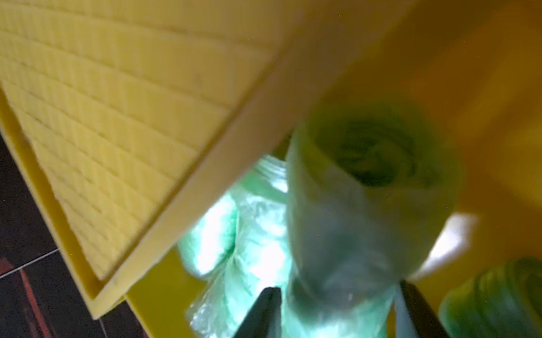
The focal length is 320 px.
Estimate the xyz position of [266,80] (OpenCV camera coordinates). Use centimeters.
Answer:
(0.0, -1.2, 4.5)

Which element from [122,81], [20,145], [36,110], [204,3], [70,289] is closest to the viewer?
[204,3]

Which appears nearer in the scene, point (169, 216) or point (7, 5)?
point (169, 216)

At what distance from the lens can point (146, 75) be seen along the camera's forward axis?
6.6cm

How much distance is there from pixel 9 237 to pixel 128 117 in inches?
20.62

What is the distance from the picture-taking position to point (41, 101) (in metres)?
0.125

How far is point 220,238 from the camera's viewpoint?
0.143m

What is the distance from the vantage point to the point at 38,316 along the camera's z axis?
1.747 ft

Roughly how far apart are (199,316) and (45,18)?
4.78 inches

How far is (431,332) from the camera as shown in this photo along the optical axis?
71 mm

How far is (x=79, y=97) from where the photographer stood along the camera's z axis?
0.096 meters

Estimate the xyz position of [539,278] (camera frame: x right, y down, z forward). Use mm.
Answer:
(69, 27, 74)

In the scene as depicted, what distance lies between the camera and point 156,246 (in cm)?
9.3

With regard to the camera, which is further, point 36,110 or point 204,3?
point 36,110

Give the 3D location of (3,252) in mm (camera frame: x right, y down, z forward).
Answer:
(-335, 94, 498)

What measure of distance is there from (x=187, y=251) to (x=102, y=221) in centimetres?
4.7

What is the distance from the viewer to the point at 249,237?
0.118m

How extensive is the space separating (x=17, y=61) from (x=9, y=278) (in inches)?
18.72

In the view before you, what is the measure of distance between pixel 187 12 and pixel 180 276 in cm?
13.9

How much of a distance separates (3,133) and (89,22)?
0.113 meters

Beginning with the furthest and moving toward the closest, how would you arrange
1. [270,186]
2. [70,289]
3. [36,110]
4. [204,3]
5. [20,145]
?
[70,289]
[20,145]
[36,110]
[270,186]
[204,3]

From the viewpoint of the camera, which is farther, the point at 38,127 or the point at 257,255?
the point at 38,127

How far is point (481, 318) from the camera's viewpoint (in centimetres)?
7.6
